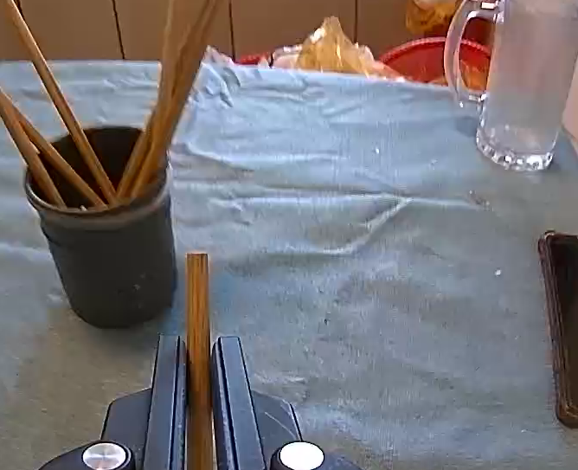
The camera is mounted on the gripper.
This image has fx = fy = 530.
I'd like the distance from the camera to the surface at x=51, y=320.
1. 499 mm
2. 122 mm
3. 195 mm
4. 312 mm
4
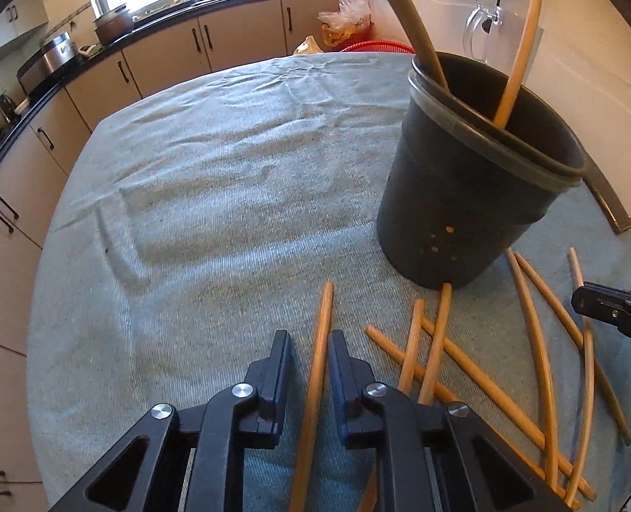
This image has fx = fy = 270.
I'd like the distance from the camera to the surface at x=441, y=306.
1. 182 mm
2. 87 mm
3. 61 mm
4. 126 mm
4
